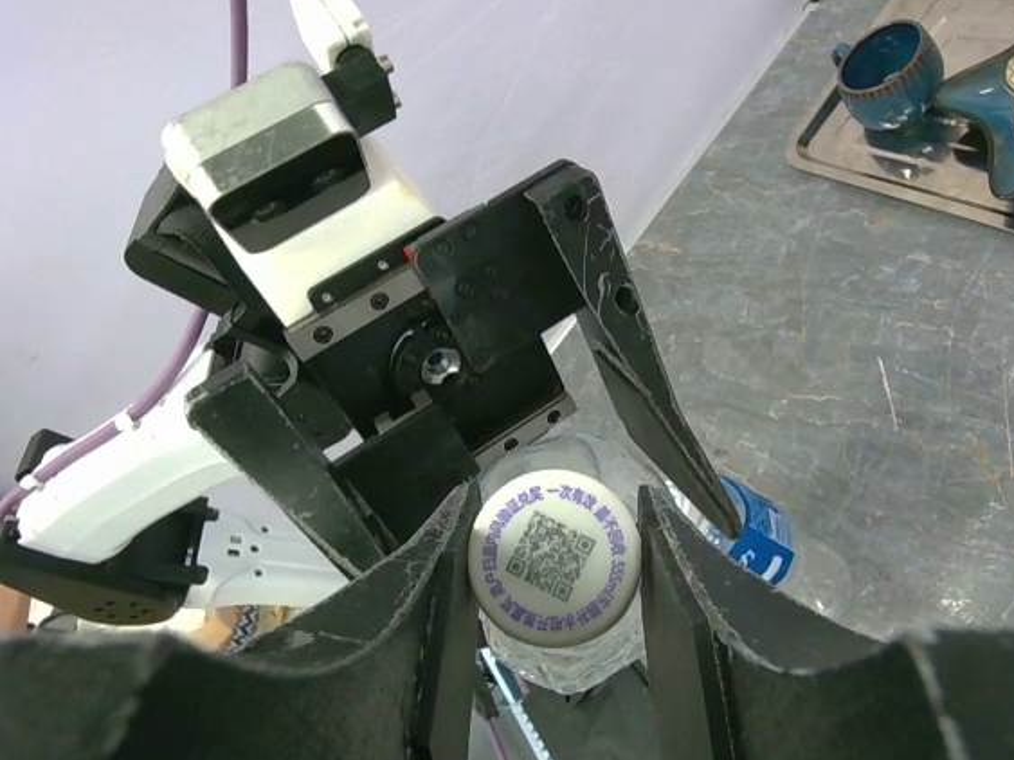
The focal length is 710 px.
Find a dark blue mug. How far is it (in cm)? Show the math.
Position in the image: (890, 74)
Opposite edges: (873, 31), (910, 123)
Span in the image = sqrt((910 - 873)^2 + (123 - 31)^2) = 99 px
Physical span: about 9.3 cm
Distance from the camera = focal length * physical span / span in the image = 710 * 9.3 / 99 = 66.7 cm
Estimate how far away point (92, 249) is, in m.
0.634
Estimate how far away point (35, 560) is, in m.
0.414
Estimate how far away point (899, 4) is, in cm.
71.2
